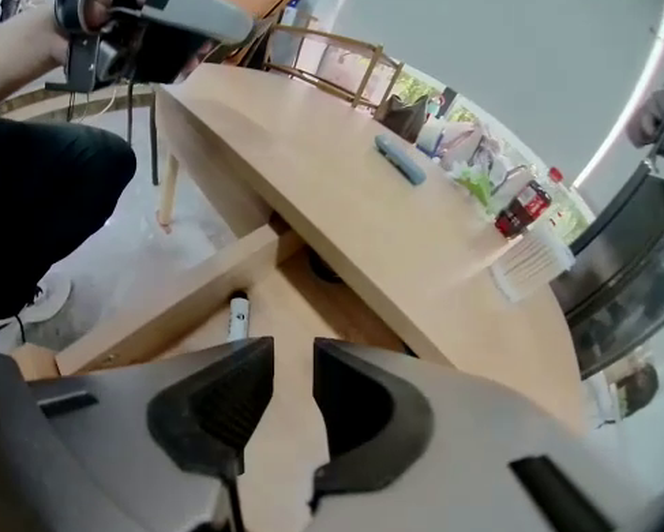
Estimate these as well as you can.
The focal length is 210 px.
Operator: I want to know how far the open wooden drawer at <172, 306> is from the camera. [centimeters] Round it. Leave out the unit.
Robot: 10
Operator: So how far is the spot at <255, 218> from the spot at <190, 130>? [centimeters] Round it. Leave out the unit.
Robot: 14
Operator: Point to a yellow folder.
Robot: No yellow folder in this image
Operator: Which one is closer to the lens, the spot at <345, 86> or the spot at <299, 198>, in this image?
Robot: spot at <299, 198>
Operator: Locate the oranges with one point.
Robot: Oranges not visible
